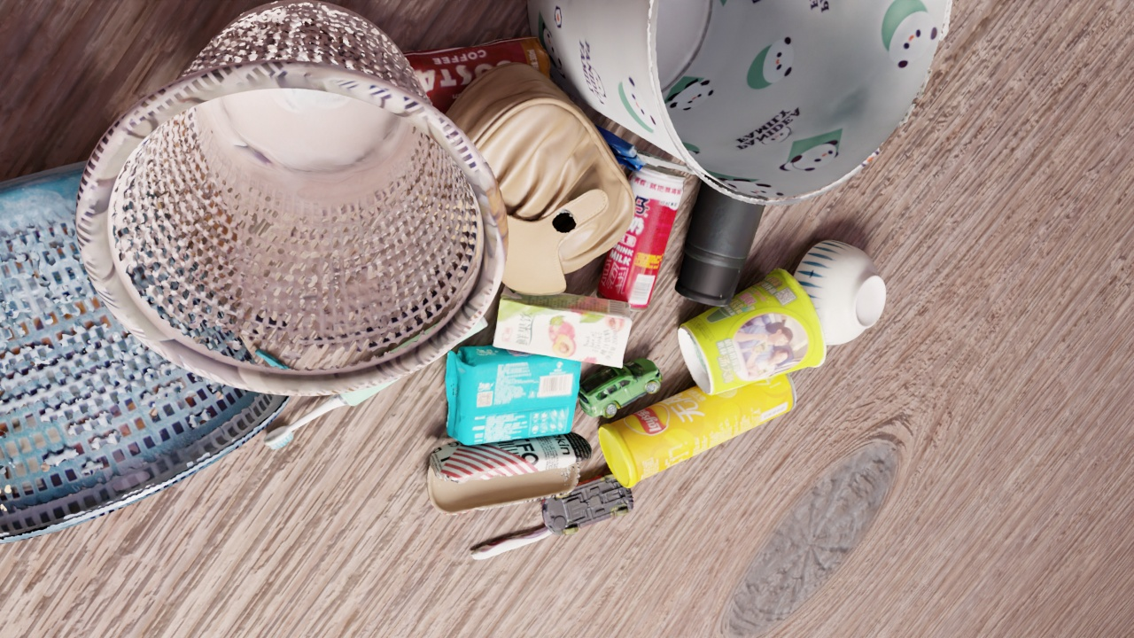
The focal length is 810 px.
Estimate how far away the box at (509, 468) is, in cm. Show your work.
Edges: (426, 474), (590, 457)
True size ≈ 16.4 cm
Apparent size = √((590 - 426)² + (474 - 457)²) = 165 px
Distance from the camera = focal length × true size / apparent size = 810 × 16.4 / 165 = 80.5 cm
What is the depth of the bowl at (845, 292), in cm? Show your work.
Edges: (820, 241), (863, 332)
True size ≈ 11.0 cm
Apparent size = √((863 - 820)² + (332 - 241)²) = 101 px
Distance from the camera = focal length × true size / apparent size = 810 × 11.0 / 101 = 88.2 cm
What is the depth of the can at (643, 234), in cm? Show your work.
Edges: (660, 172), (621, 301)
True size ≈ 12.9 cm
Apparent size = √((660 - 621)² + (301 - 172)²) = 135 px
Distance from the camera = focal length × true size / apparent size = 810 × 12.9 / 135 = 77.4 cm
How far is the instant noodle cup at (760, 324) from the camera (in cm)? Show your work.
Edges: (681, 351), (818, 314)
True size ≈ 14.8 cm
Apparent size = √((818 - 681)² + (351 - 314)²) = 142 px
Distance from the camera = focal length × true size / apparent size = 810 × 14.8 / 142 = 84.4 cm
